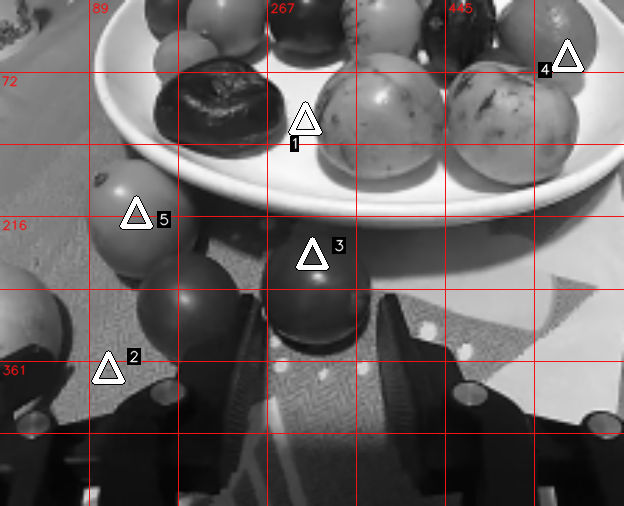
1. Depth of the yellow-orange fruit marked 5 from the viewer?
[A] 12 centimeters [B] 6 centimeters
A
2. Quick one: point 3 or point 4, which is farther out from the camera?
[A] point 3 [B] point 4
B
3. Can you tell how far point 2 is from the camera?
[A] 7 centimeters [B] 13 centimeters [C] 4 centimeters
B
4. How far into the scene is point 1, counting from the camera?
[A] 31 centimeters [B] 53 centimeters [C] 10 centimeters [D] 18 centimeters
D
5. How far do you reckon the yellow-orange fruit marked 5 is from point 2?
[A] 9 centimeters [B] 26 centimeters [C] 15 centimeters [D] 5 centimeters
D
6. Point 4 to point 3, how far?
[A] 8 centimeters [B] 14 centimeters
B
